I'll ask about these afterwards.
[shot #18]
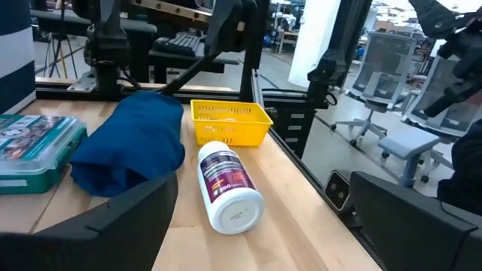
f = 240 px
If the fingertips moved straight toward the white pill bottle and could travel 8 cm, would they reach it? Nope.
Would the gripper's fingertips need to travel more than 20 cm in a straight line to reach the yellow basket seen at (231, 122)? Yep.
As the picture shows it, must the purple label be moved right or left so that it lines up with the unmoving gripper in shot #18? right
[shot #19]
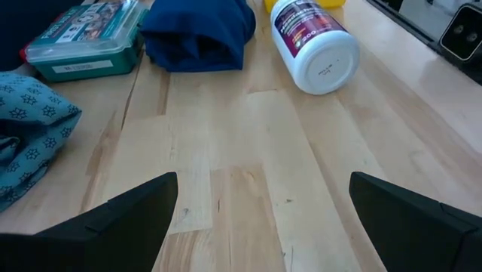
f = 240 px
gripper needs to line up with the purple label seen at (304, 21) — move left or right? right
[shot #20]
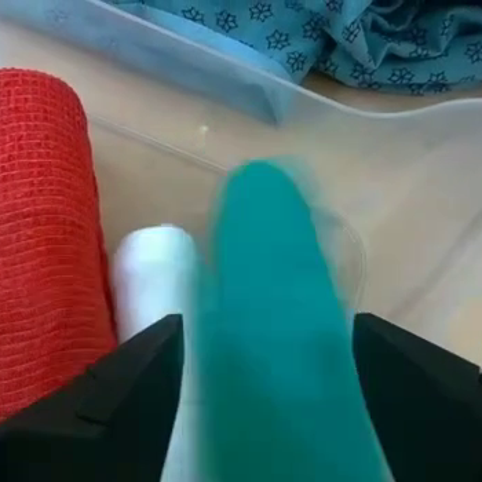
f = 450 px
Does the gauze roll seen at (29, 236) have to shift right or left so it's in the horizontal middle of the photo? right
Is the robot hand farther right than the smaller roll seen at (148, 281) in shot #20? Yep.
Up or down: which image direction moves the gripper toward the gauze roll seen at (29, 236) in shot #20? up
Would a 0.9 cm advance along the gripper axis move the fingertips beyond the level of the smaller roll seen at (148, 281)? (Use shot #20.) Nope.
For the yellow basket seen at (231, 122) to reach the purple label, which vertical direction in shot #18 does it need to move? down
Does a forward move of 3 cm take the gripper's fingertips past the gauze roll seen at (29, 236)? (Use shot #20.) Yep.
